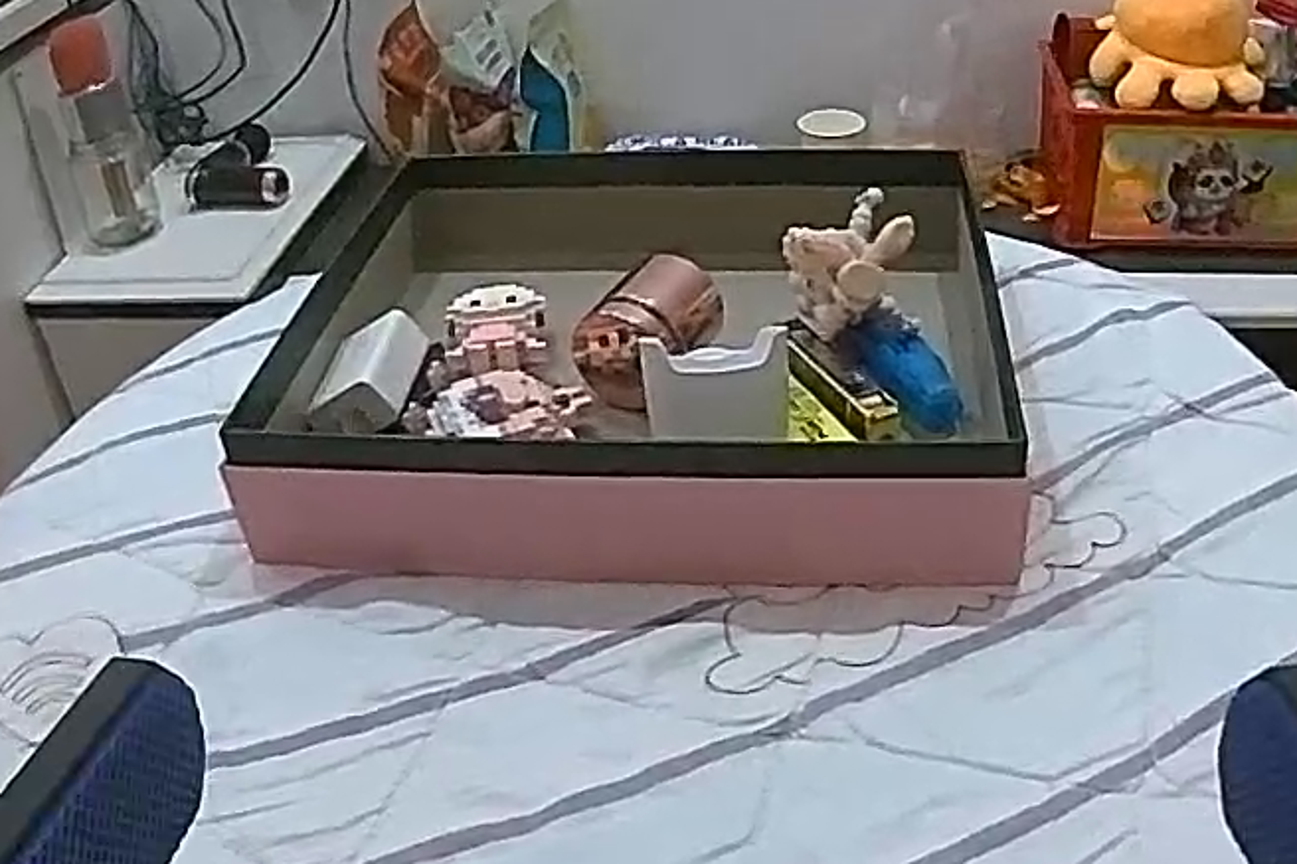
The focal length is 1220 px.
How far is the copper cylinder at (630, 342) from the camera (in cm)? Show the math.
Actual size ~ 6.8 cm
Edges: (590, 387), (700, 268)
Size in pixels = sqrt((700 - 590)**2 + (387 - 268)**2) = 162 px
Depth = focal length * actual size / size in pixels = 1220 * 6.8 / 162 = 51.2 cm
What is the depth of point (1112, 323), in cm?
54.2
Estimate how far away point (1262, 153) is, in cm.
117.6
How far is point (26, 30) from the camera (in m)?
1.223
